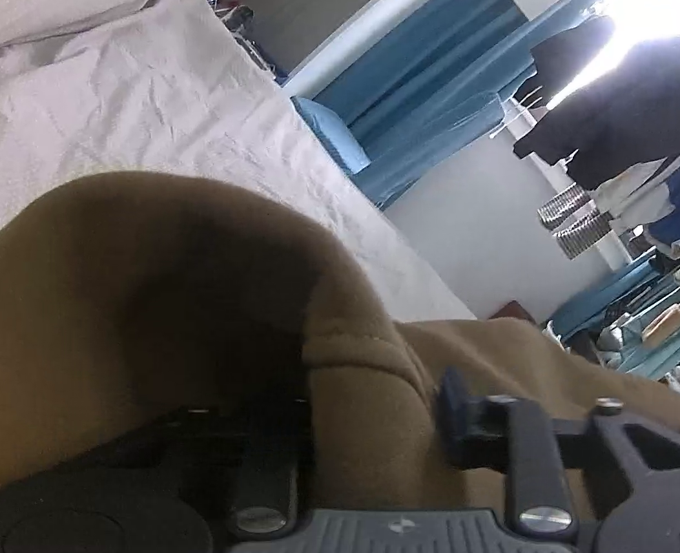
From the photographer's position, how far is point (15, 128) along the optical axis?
0.273 meters

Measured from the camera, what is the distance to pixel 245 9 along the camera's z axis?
1.174 metres

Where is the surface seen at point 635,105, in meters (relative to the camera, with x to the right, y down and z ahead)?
(0.824, -0.491, 1.119)

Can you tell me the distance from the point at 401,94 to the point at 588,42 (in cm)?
80.5

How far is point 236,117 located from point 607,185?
1381 millimetres

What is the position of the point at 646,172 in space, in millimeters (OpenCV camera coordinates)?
(1032, -359, 1374)

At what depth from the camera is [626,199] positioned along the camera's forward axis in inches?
56.91

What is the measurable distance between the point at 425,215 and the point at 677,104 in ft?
4.134

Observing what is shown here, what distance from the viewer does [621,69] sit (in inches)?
45.38

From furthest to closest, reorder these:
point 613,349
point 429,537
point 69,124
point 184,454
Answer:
point 613,349 > point 69,124 > point 184,454 > point 429,537

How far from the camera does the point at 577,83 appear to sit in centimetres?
162.5

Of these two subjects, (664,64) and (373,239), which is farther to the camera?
(664,64)

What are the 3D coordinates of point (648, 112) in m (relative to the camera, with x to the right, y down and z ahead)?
(0.858, -0.470, 1.104)

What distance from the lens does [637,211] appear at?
1.461 m

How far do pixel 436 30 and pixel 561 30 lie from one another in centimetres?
54.5

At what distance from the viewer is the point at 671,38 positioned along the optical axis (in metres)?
1.095

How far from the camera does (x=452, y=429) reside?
0.099 meters

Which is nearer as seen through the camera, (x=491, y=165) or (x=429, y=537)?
(x=429, y=537)

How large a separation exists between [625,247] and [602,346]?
501 millimetres

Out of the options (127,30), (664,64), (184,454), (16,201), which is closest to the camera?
(184,454)

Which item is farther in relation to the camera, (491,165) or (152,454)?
(491,165)

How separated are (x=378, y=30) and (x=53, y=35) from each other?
1.526 meters

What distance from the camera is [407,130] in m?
1.874
